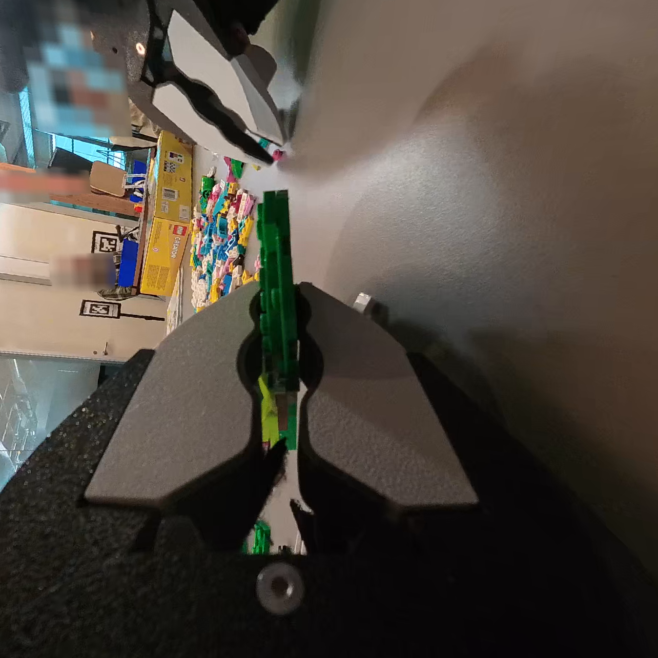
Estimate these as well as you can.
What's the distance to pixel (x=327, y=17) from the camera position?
around 22.2 centimetres

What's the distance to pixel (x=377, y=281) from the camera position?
around 15.2 centimetres

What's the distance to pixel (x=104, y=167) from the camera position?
around 259.3 centimetres

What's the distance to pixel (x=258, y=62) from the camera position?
around 24.5 centimetres

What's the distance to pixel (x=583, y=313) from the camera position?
around 8.9 centimetres

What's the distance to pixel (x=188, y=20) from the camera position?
around 20.6 centimetres

